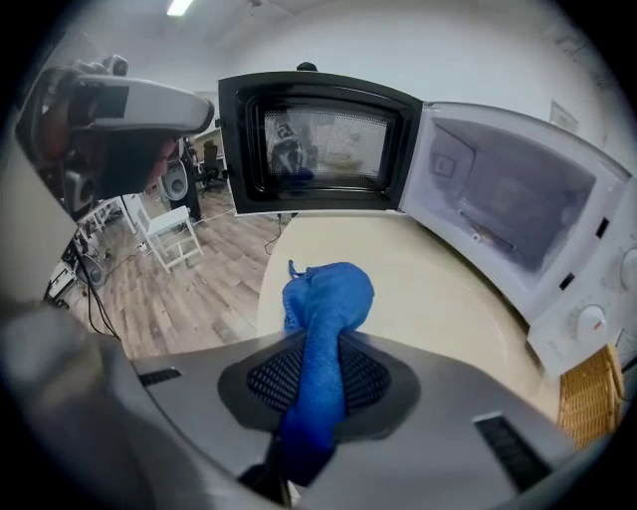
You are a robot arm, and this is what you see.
1. need distance the surface at [185, 248] to the surface at [356, 200]
Roughly 77 inches
2. Do you have the cloth in sight? Write 1 for yes and 0 for no.
1
3. Is the distance from the camera to the surface at [216, 308] greater than the distance to the surface at [392, 278]? Write 1 for yes and 0 for no.
1
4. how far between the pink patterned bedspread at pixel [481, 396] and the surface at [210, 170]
The camera can't see the pink patterned bedspread from here.
